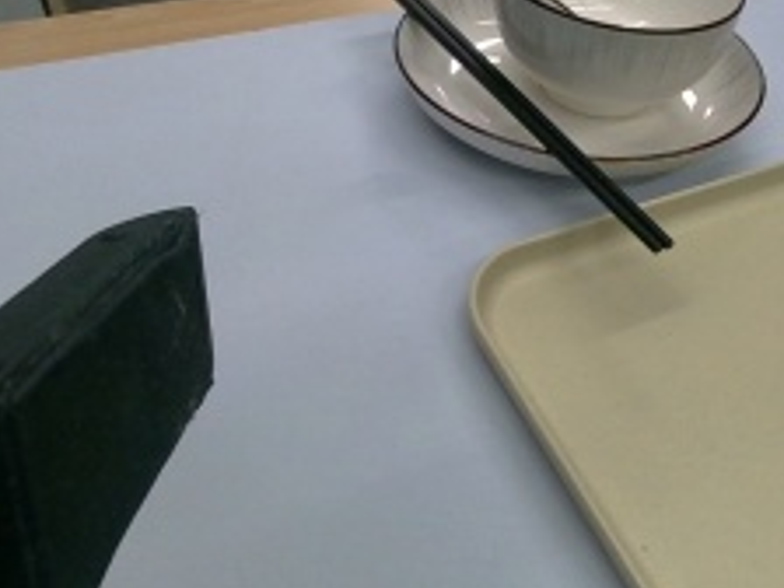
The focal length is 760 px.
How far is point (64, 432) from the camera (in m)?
0.065
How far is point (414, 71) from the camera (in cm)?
36.3
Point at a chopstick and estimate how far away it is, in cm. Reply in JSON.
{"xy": [624, 204], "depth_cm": 27.7}
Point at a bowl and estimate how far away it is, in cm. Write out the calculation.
Position in the image: (614, 54)
Edges: (498, 19), (736, 19)
Size in the image = 736 - 498 = 238 px
Real size ≈ 10.2 cm
Distance from the camera = focal length * real size / size in the image = 760 * 10.2 / 238 = 32.6 cm
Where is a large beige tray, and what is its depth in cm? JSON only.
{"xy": [775, 502], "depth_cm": 22.9}
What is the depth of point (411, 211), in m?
0.324
